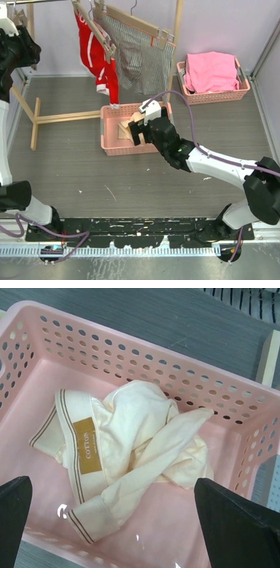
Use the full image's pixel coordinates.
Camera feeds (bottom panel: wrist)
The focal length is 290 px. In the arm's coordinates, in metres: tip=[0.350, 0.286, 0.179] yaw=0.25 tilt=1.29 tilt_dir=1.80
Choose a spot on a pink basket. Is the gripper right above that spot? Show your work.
Pink basket: at (262, 400)
Where the gripper would land: (105, 522)
Error right in the image ~ 0.154 m
Error up in the image ~ 0.112 m
Image right, in the arm's axes = (cos(yaw), sin(yaw)) = (cos(0.25), sin(0.25)) = (0.969, 0.247)
Image up, in the arm's axes = (-sin(yaw), cos(yaw)) = (-0.247, 0.969)
Move = error right * image right + error up * image up = 0.154 * (0.969, 0.247) + 0.112 * (-0.247, 0.969) = (0.122, 0.147) m
Goal = tip + move = (0.350, 0.286) + (0.122, 0.147) = (0.472, 0.433) m
Length of the move = sqrt(0.122**2 + 0.147**2) = 0.191 m
Lined up (within 0.02 m)? 0.191 >= 0.02, so no
